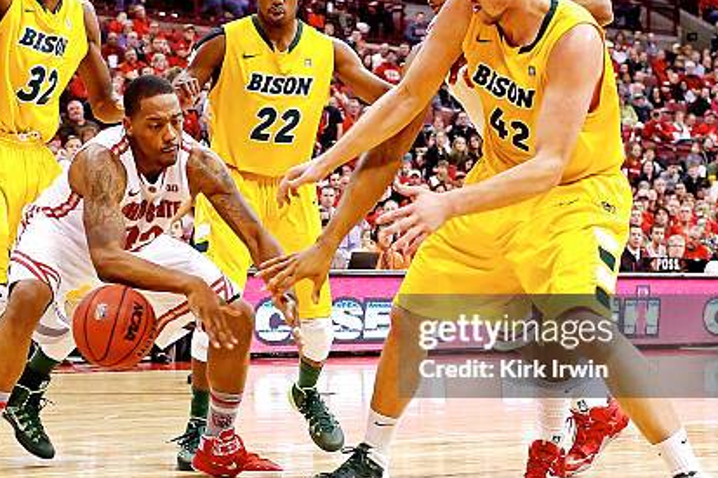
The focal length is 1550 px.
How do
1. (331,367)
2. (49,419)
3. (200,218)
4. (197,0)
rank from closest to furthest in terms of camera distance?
(200,218), (49,419), (331,367), (197,0)

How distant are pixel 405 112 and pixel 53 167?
230 centimetres

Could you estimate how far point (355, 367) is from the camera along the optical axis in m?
13.7

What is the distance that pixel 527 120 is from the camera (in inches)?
216

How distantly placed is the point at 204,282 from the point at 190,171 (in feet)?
2.62

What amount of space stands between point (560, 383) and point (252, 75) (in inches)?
86.2

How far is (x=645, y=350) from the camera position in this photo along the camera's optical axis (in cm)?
1660

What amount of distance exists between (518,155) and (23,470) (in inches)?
103

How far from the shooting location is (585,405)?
6556 millimetres

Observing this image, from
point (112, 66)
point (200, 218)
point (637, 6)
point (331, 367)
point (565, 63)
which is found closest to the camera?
point (565, 63)

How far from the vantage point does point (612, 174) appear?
5.63 metres

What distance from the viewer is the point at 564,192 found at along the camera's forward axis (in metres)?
5.46

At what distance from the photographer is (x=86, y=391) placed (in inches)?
437

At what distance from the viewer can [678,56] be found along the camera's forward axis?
90.6 ft

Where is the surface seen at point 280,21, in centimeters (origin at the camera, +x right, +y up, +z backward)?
(-37, 104, -739)

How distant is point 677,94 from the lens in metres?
25.8

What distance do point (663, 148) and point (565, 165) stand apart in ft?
62.2

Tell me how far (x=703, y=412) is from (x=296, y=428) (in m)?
3.04

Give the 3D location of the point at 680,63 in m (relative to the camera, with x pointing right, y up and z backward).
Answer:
(5.62, 3.07, -27.31)

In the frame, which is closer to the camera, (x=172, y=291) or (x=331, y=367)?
(x=172, y=291)

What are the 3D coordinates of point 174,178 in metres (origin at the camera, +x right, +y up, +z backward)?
(-0.71, 0.24, -5.98)

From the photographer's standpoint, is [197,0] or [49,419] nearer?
[49,419]

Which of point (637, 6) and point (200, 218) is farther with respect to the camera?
point (637, 6)
